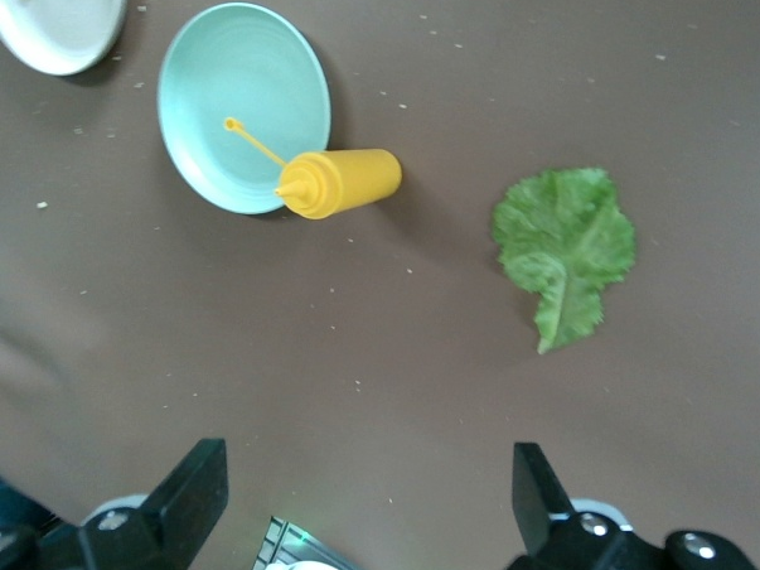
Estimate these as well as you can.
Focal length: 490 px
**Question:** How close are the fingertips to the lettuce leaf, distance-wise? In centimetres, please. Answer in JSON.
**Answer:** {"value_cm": 31.7}

